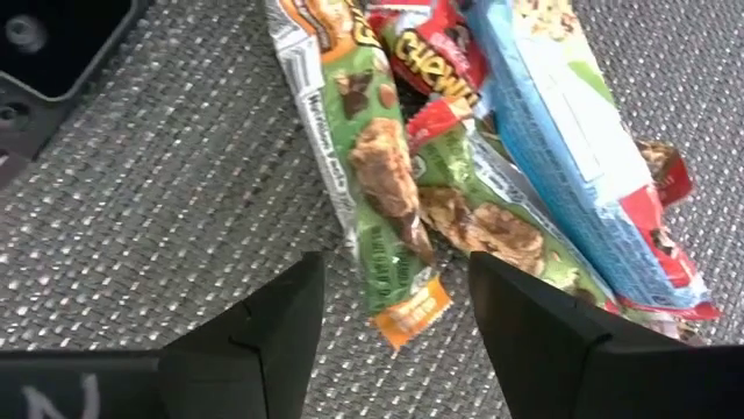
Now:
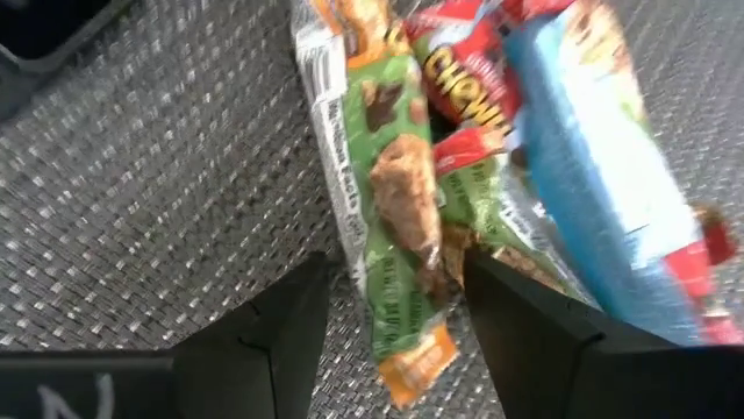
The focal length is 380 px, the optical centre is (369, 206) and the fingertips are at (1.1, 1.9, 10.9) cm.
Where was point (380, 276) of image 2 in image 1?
[369, 242]
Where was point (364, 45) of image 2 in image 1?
[334, 41]
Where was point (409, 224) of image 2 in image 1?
[390, 195]
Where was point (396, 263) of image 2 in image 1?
[382, 230]
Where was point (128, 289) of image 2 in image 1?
[164, 276]
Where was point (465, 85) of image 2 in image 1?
[432, 63]
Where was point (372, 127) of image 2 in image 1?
[349, 114]
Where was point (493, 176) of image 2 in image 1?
[465, 140]
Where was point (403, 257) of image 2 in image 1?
[388, 225]
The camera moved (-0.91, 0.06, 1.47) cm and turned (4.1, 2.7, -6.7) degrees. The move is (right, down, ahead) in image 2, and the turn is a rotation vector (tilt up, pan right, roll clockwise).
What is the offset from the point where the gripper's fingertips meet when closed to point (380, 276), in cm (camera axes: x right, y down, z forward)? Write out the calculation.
Match in image 1: (369, 242)
Lens distortion: small
Corrected for the turn = (369, 242) rotated by (-4.1, -2.7, 6.7) degrees = (345, 268)
Disparity in x = 345 − 380 = -35 px
Pixels from centre = 345 − 369 = -24 px
Depth = (focal length × move right − pixels from centre × move ahead) ÷ disparity = (380 × (-0.91) − (-24) × 1.47) ÷ (-35) = (-345.8 − (-35.28)) ÷ (-35) = -310.52 ÷ (-35) = 8.9 cm
Right of the camera = (x − centre x) × depth ÷ focal length = (380 − 369) × 8.9 ÷ 380 = 0.3 cm
Down from the camera = (y − centre y) × depth ÷ focal length = (276 − 206) × 8.9 ÷ 380 = 1.6 cm
Offset = (right, down, depth) − fingertips = (0.3, 1.6, 8.9) − (1.1, 1.9, 10.9) = (-0.8, -0.3, -2.0) cm
Would the fingertips close on that exact spot? yes
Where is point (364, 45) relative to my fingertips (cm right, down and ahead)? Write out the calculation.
Match in image 1: (334, 41)
Lens distortion: small
Corrected for the turn = (334, 41) rotated by (-4.1, -2.7, 6.7) degrees = (335, 68)
Disparity in x = 335 − 364 = -29 px
Pixels from centre = 335 − 369 = -34 px
Depth = (focal length × move right − pixels from centre × move ahead) ÷ disparity = (380 × (-0.91) − (-34) × 1.47) ÷ (-29) = (-345.8 − (-49.98)) ÷ (-29) = -295.82 ÷ (-29) = 10.2 cm
Right of the camera = (x − centre x) × depth ÷ focal length = (364 − 369) × 10.2 ÷ 380 = -0.1 cm
Down from the camera = (y − centre y) × depth ÷ focal length = (45 − 206) × 10.2 ÷ 380 = -4.3 cm
Offset = (right, down, depth) − fingertips = (-0.1, -4.3, 10.2) − (1.1, 1.9, 10.9) = (-1.2, -6.2, -0.7) cm
Would the fingertips close on that exact spot? no
